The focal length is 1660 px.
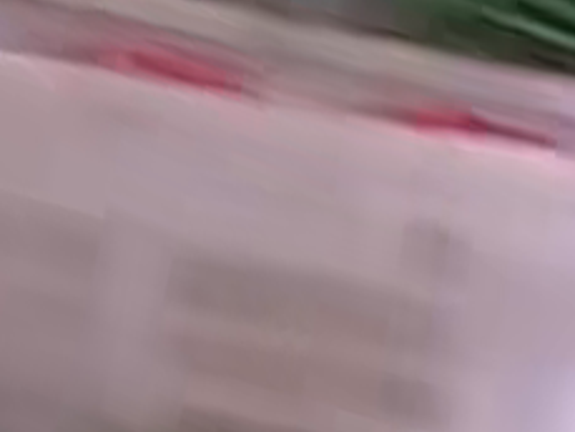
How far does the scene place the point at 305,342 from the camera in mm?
997

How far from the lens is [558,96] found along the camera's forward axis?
3.169ft

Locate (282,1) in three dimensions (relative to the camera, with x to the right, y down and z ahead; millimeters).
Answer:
(-3, -131, 1020)

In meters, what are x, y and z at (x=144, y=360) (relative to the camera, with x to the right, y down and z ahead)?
(-0.088, 0.089, 1.043)

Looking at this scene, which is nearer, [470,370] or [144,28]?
[470,370]

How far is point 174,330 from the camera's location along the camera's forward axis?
1025 mm

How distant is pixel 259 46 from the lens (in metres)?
1.016

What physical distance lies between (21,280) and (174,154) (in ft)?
0.509

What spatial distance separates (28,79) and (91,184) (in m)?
0.073

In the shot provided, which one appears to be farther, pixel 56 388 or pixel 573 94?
pixel 56 388

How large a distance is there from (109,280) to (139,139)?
102 millimetres

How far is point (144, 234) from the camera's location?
101.2 cm

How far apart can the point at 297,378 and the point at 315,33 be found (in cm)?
20.7

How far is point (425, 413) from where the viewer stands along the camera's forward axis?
97.2 centimetres

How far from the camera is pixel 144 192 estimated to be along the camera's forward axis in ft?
3.275

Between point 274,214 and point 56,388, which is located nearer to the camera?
point 274,214

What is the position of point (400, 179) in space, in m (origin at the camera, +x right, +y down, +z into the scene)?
(0.063, -0.020, 0.924)

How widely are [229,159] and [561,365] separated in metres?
0.225

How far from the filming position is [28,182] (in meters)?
1.031

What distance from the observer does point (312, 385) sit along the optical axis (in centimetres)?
100.1

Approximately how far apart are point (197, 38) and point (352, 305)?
0.647ft
